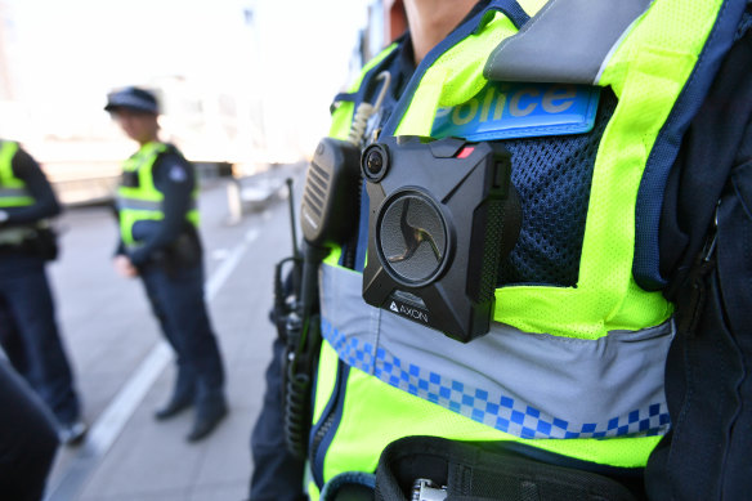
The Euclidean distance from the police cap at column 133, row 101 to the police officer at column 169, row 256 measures 778 millimeters.
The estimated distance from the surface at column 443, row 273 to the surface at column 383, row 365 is 250 millimeters.
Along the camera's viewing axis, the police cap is 2274 millimeters out.
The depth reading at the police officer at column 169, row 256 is 2318 millimeters.
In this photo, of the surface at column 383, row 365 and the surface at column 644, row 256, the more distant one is the surface at column 383, row 365.
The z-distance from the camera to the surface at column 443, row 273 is 610 millimeters.
